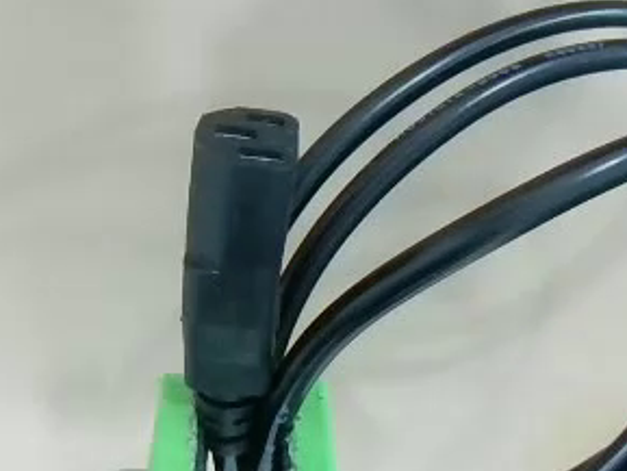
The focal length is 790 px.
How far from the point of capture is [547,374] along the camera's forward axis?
30.1 centimetres

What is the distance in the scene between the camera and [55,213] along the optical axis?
237 mm

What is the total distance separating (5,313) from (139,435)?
0.223 feet

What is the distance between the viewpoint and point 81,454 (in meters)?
0.277

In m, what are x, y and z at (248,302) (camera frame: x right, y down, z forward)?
(-0.010, 0.010, 0.121)

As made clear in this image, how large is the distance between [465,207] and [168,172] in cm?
9.9

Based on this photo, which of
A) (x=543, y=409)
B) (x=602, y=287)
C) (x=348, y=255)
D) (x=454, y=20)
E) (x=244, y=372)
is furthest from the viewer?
(x=543, y=409)

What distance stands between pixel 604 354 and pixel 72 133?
0.219 meters

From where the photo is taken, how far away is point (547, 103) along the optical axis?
25.2 centimetres

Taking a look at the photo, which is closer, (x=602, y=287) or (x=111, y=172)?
(x=111, y=172)

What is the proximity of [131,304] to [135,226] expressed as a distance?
0.028 metres

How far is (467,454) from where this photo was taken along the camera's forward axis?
1.020ft

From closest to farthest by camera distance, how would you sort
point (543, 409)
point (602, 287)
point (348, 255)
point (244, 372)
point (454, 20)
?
point (244, 372), point (454, 20), point (348, 255), point (602, 287), point (543, 409)

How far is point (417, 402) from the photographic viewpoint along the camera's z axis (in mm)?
295

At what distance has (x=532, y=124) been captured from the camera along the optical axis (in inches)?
10.02

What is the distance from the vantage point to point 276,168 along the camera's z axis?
115 mm

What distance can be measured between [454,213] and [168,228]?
0.095 metres

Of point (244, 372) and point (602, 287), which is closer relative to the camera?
point (244, 372)

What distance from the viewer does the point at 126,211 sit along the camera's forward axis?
0.794 feet

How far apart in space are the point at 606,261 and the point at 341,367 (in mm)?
107

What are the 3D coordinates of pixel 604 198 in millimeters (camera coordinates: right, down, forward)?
(105, -13, 272)

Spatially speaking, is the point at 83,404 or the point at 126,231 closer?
the point at 126,231

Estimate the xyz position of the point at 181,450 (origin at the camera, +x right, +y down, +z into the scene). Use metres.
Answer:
(-0.021, 0.034, 0.120)
